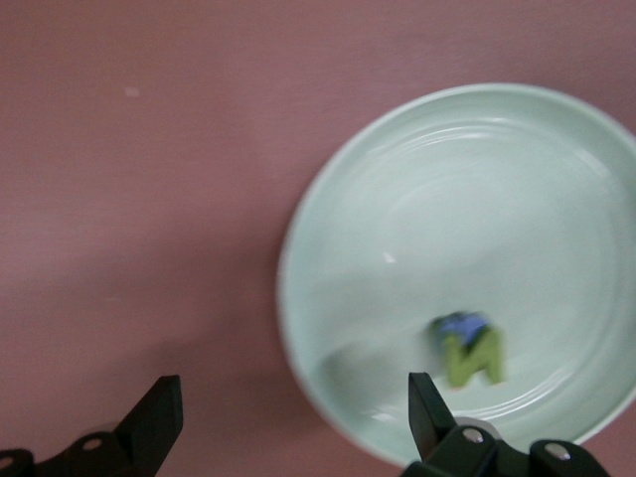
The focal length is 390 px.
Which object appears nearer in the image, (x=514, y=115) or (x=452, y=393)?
(x=514, y=115)

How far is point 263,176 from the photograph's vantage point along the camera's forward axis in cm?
20.1

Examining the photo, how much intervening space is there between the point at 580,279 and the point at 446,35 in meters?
0.15

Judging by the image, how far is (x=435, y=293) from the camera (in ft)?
0.69

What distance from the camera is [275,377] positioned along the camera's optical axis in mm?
218

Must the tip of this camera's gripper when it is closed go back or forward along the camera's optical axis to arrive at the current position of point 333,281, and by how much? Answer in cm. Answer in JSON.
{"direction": "forward", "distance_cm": 4.1}

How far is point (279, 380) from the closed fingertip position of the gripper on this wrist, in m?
0.06

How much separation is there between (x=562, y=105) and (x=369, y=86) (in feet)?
0.29

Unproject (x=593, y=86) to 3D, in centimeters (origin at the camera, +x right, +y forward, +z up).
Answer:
(14.1, 19.7, 7.9)

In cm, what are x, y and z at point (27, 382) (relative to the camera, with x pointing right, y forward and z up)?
(-16.6, 21.6, -8.0)

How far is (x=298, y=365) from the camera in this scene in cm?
19.0

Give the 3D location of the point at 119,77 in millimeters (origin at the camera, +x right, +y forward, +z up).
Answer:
(-101, 192, 82)

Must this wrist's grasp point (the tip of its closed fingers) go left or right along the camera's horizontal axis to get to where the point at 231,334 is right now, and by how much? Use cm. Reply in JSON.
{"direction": "left", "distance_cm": 3.9}

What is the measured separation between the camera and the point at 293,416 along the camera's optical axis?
0.22m

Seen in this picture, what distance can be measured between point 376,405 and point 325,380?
0.117 feet

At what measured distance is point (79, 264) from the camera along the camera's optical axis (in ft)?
0.68

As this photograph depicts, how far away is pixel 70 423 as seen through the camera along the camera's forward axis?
220mm

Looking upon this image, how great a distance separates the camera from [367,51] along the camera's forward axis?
192 millimetres

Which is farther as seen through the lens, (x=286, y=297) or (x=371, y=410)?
(x=371, y=410)

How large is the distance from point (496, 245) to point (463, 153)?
0.05 meters

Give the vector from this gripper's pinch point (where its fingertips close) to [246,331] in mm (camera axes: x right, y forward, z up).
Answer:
(-30, 50, 9)

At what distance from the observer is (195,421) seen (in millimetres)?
221

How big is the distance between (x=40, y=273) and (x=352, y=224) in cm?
17.1

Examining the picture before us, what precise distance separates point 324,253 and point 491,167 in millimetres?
97

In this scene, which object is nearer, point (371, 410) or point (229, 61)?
point (229, 61)
